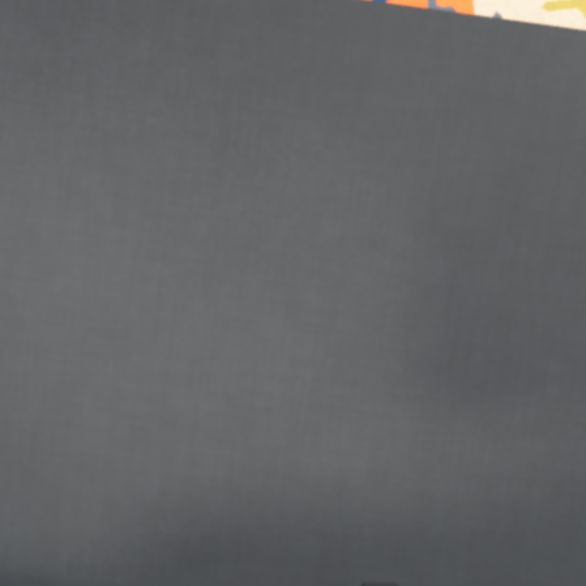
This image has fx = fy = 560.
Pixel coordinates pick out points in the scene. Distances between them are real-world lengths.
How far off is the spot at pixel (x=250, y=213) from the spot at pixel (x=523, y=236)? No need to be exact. roughly 5 cm
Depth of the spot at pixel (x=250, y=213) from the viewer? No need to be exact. roughly 10 cm
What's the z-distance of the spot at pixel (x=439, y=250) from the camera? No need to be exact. roughly 10 cm
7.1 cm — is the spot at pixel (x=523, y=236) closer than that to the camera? no
